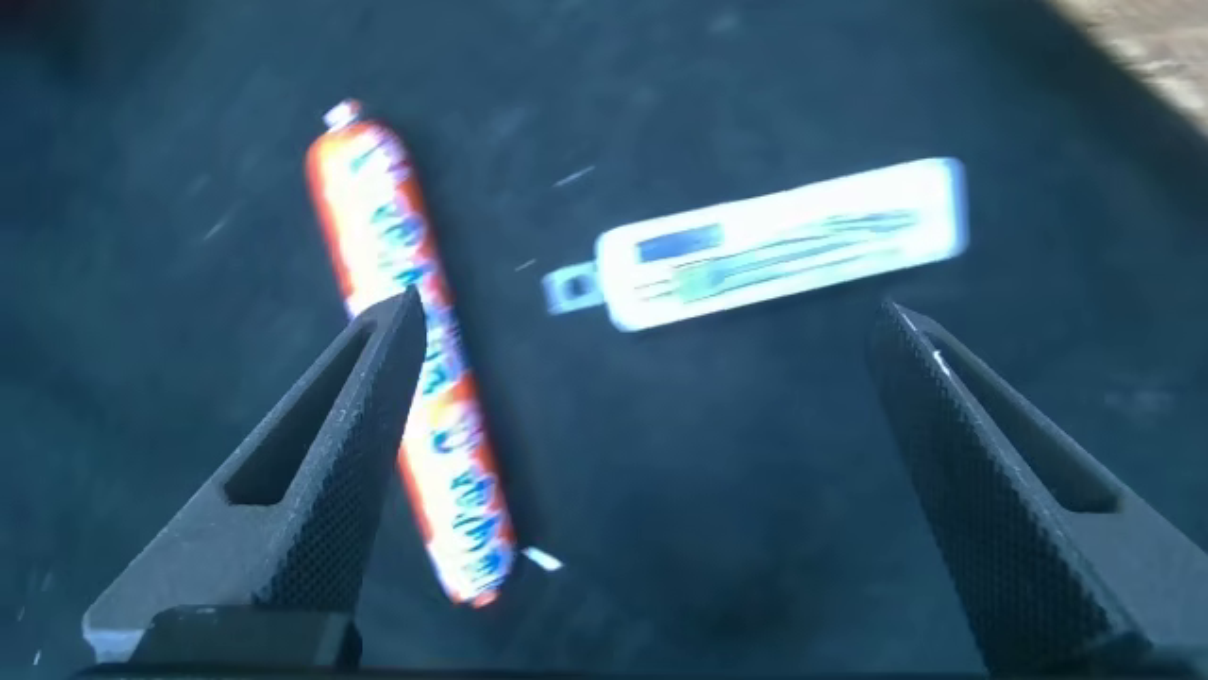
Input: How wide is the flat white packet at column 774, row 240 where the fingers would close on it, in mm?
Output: My estimate is 37 mm.
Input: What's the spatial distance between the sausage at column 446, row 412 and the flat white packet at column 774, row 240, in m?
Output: I'd say 0.128 m.
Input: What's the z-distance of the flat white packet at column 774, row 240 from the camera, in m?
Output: 0.217 m.
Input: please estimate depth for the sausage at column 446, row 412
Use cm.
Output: It's 20.3 cm away.
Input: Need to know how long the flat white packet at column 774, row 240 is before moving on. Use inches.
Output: Looks like 5.5 in.
